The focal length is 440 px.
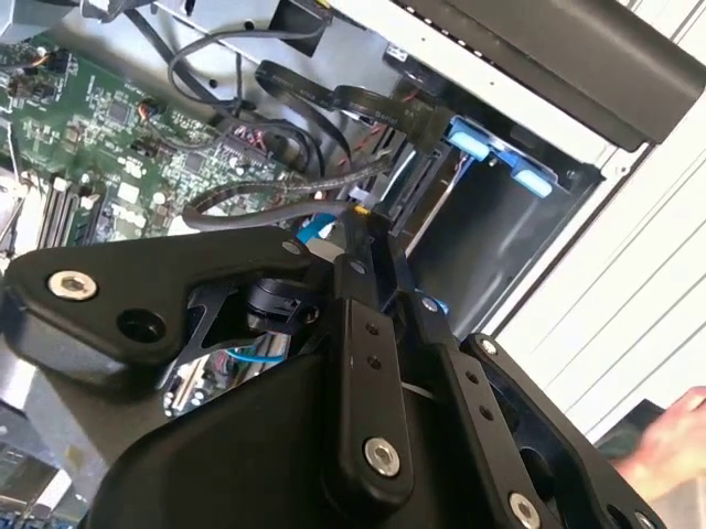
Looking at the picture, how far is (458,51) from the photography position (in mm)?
148

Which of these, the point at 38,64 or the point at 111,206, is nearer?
the point at 38,64

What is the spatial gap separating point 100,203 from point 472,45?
297 millimetres

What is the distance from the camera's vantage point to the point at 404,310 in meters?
0.123

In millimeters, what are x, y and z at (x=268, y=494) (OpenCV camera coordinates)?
(-12, 32, 60)

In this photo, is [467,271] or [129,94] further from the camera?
[129,94]

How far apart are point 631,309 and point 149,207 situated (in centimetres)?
41.2

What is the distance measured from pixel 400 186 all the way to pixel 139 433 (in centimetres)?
14.9

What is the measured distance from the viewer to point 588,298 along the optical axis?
0.377 m

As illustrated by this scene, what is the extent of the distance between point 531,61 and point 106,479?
163 millimetres

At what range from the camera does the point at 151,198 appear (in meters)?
0.330

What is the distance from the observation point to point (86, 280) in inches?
2.82

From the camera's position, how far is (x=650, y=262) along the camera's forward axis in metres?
0.360

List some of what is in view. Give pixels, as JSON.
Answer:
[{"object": "grey sleeved disk wire", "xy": [260, 218]}]

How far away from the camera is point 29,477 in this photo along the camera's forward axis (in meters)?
0.342

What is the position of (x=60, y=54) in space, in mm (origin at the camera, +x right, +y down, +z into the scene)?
(-195, -139, 289)

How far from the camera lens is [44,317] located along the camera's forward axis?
6.3 centimetres

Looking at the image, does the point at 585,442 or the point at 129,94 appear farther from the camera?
the point at 129,94
